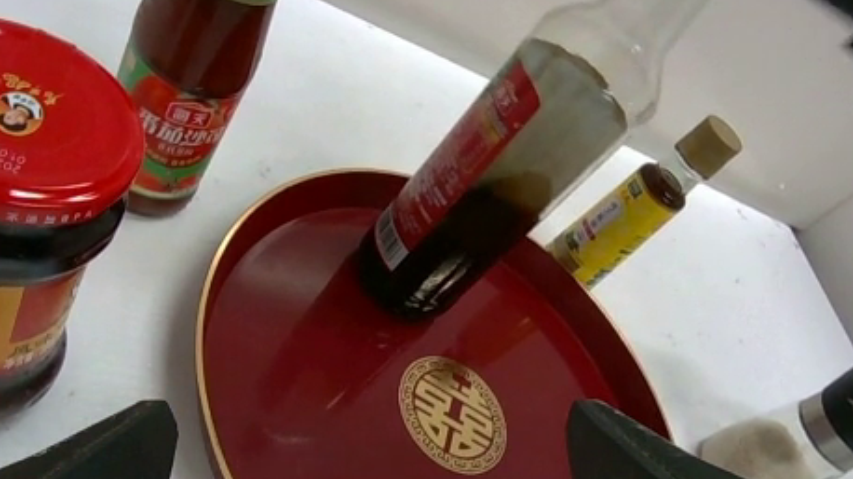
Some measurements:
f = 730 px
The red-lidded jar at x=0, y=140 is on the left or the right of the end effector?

left

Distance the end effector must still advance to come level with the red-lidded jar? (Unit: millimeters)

approximately 67 mm

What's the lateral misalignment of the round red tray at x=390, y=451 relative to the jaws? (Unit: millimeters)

right 5 mm

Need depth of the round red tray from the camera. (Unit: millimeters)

approximately 357 mm

